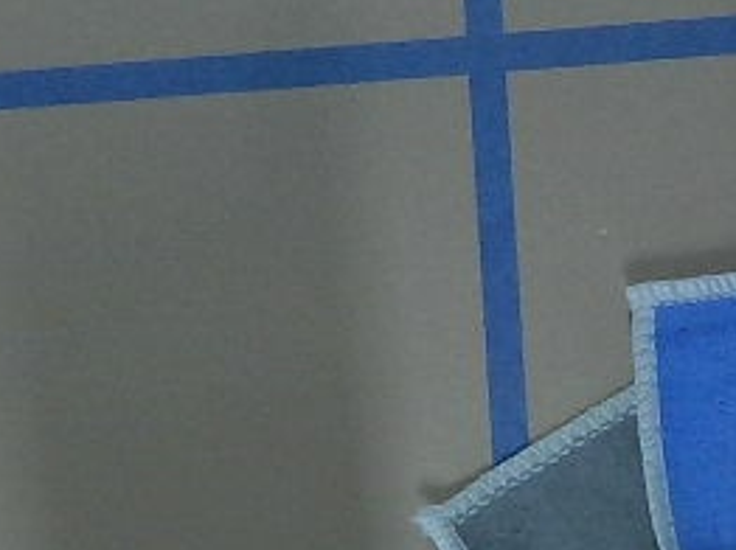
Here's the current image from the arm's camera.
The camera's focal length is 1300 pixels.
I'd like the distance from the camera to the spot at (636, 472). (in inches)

That's 13.1 in.

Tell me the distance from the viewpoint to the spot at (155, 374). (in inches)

About 14.0 in from the camera.

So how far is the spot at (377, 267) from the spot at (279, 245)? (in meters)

Just about 0.027 m.

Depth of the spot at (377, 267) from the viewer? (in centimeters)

34.6 cm or so.

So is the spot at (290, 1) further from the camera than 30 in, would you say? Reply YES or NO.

NO

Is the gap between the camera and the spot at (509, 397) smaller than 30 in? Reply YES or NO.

YES

